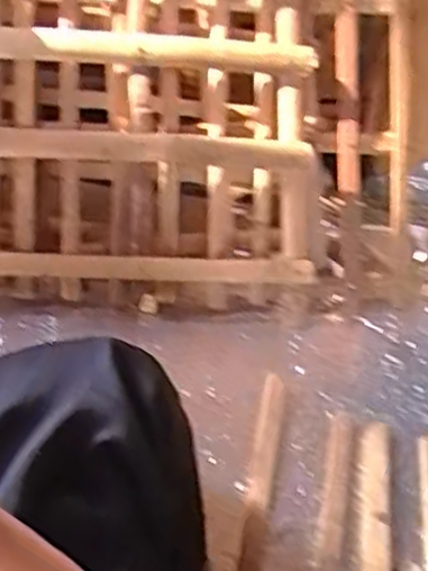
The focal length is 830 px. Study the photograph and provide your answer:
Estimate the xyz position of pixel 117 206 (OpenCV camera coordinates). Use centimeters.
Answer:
(-9.7, -7.9, 83.0)

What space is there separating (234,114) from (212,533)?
0.441 metres

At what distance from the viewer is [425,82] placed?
954 mm

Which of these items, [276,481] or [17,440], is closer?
[17,440]

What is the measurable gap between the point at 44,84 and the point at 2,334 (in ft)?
0.868

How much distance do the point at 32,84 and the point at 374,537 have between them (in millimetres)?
542

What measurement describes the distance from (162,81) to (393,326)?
34.8 centimetres

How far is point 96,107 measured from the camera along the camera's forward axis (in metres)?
0.855

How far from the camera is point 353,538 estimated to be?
64.5cm

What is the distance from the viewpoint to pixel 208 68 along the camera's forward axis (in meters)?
0.838

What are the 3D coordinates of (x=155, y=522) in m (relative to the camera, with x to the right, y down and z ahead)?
(-0.036, 0.145, 0.504)

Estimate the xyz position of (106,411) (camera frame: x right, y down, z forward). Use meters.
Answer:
(-0.068, 0.080, 0.517)

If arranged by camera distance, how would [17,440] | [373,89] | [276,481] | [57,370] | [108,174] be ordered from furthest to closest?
1. [373,89]
2. [108,174]
3. [276,481]
4. [57,370]
5. [17,440]

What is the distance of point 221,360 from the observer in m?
0.788

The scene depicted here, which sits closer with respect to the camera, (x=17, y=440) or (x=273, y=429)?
(x=17, y=440)

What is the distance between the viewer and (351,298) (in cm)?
87.0

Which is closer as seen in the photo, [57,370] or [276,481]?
[57,370]

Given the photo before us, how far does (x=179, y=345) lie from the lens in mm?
812

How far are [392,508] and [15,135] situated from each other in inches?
19.61

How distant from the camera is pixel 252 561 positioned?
0.629m

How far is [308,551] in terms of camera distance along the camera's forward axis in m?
0.635

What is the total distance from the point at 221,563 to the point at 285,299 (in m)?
0.303

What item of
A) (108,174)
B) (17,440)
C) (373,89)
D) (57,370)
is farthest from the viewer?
(373,89)
